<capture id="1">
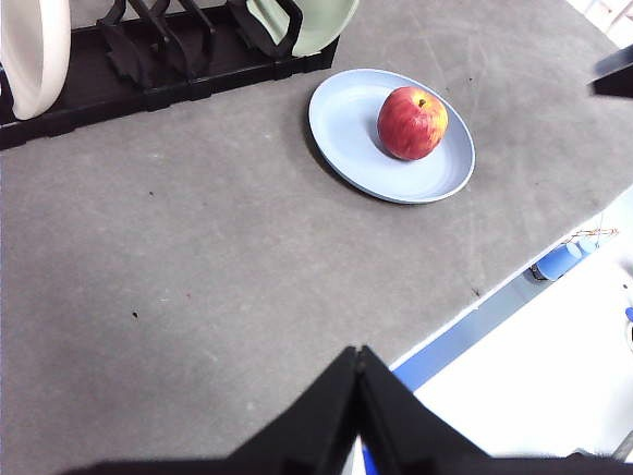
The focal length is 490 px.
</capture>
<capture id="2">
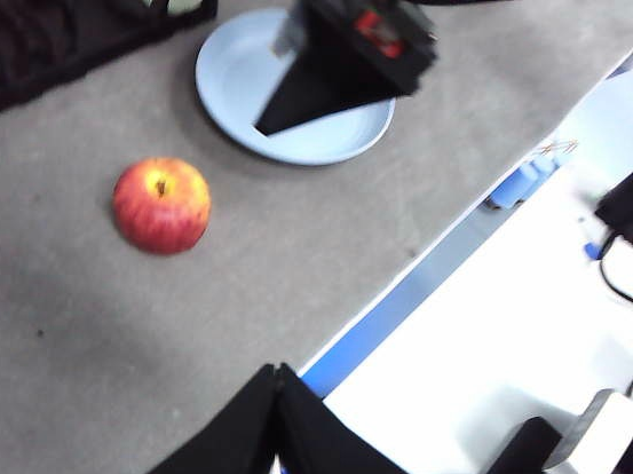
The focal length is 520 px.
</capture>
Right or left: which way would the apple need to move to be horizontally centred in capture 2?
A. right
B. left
A

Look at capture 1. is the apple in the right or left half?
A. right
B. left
A

